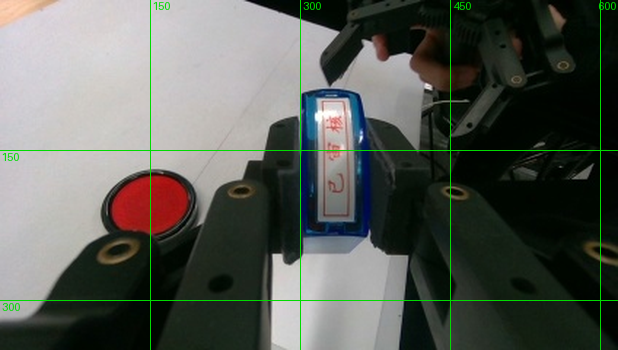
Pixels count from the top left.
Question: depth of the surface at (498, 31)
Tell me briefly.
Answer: Roughly 18.1 cm.

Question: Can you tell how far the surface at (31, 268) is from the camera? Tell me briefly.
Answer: It's roughly 21.3 cm from the lens.

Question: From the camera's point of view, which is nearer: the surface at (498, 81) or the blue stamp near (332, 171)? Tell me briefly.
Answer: It's the blue stamp near (332, 171).

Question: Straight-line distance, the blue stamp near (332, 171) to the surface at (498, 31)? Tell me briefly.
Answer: About 15.3 cm.

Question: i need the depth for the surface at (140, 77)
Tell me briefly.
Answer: Somewhere near 35.2 cm.

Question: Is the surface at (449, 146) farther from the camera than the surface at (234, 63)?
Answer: No

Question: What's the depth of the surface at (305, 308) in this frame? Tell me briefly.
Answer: The camera is 23.0 cm from the surface at (305, 308).

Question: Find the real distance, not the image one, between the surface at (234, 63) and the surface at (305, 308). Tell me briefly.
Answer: Estimated: 30.7 cm.

